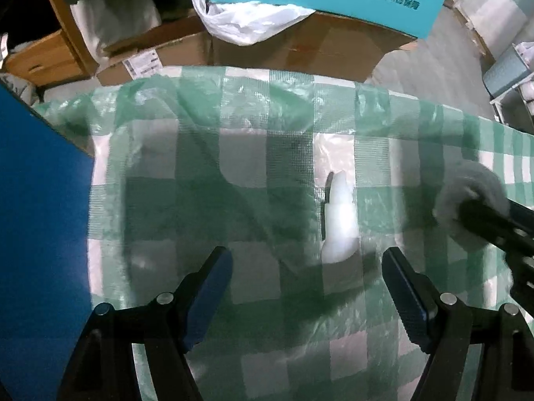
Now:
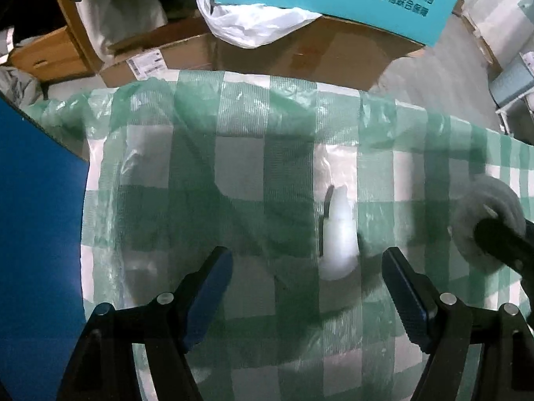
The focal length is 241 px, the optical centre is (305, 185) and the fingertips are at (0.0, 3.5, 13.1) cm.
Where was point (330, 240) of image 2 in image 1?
[331, 224]
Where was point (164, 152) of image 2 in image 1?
[170, 144]
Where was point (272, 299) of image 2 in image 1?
[278, 283]
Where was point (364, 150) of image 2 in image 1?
[361, 138]
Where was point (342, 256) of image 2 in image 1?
[344, 238]
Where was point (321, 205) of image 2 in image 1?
[322, 191]
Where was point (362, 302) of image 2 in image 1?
[365, 284]
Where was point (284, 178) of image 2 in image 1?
[286, 166]
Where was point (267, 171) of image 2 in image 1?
[269, 160]
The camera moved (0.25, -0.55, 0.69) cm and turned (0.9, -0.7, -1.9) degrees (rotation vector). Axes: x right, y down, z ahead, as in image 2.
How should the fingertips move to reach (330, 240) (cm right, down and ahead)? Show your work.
In image 1: (331, 224)
Lens distortion: too large to triangulate
Depth ≈ 13.0 cm
Right of the camera = (x - centre x) · depth / focal length = (330 - 305) · 13.0 / 241 = 1.3 cm
Down from the camera = (y - centre y) · depth / focal length = (240 - 185) · 13.0 / 241 = 3.0 cm
Offset = (right, down, depth) - fingertips = (1.3, 3.0, 13.0) - (0.0, 3.5, 13.1) = (1.3, -0.5, -0.1) cm
If I closed now, would that point be between the fingertips? yes
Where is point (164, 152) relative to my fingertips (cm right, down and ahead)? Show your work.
In image 1: (170, 144)
Lens distortion: too large to triangulate
Depth ≈ 11.4 cm
Right of the camera ≈ -7.7 cm
Down from the camera ≈ -1.8 cm
Offset = (right, down, depth) - fingertips = (-7.7, -1.8, 11.4) - (0.0, 3.5, 13.1) = (-7.7, -5.3, -1.7) cm
If I closed now, would that point be between the fingertips? no
